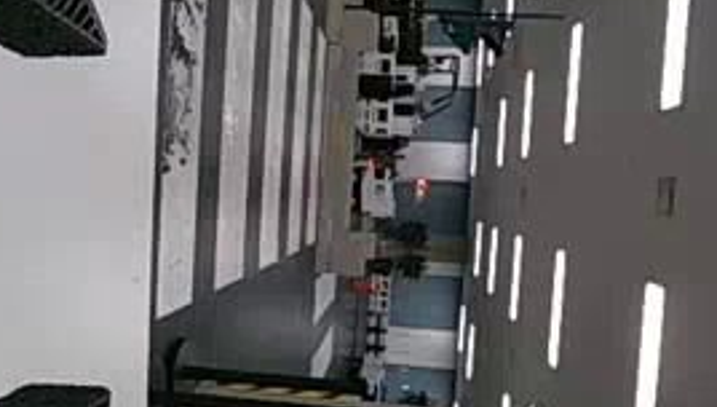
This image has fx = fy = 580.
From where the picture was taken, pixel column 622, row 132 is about 4.88 metres away.
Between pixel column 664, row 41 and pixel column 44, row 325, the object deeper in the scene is pixel column 664, row 41.
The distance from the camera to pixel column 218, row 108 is 3.00 metres.
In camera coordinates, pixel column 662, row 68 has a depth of 4.20 metres.
